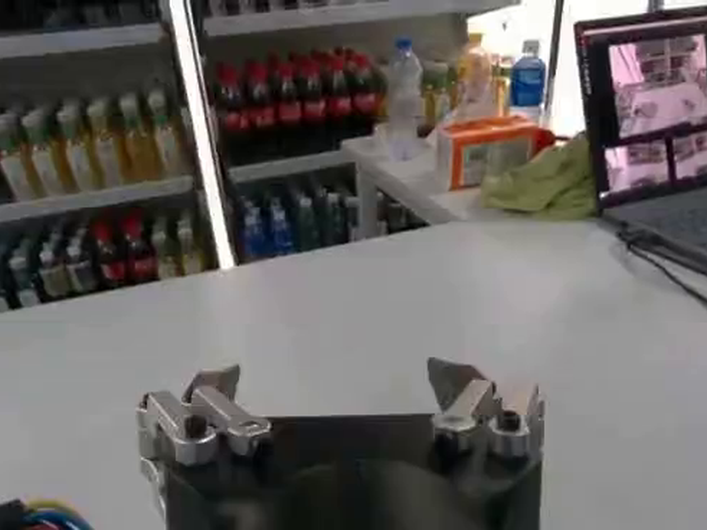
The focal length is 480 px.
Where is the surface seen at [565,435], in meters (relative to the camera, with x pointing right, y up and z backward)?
(0.142, -0.114, -0.325)

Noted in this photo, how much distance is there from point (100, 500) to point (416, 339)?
10.73 inches

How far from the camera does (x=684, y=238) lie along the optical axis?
0.56 metres

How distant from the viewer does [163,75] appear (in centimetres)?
144.8

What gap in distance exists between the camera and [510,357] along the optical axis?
40.0 cm

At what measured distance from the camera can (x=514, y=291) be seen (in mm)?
496

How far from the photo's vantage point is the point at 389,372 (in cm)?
39.1

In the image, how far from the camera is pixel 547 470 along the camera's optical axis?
0.30m

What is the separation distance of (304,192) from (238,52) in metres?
0.47

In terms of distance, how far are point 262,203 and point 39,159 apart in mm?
601

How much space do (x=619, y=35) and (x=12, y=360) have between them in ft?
2.61

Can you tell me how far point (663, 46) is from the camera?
654 mm

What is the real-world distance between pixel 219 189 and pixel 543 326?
911 mm

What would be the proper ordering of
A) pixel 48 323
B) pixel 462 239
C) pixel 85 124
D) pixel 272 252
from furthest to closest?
pixel 272 252, pixel 85 124, pixel 462 239, pixel 48 323

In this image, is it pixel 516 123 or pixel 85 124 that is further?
pixel 85 124

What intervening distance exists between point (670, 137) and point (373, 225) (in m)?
0.69

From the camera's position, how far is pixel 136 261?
1248mm

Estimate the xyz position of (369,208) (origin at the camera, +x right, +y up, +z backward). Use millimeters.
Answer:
(38, 143, -1211)

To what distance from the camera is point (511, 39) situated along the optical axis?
162.5 cm

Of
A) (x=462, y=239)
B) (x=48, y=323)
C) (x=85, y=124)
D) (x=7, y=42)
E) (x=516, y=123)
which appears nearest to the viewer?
(x=48, y=323)

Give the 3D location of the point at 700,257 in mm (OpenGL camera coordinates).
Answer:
(364, 8, -519)

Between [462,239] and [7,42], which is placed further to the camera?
[7,42]

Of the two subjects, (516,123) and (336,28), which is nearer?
(516,123)
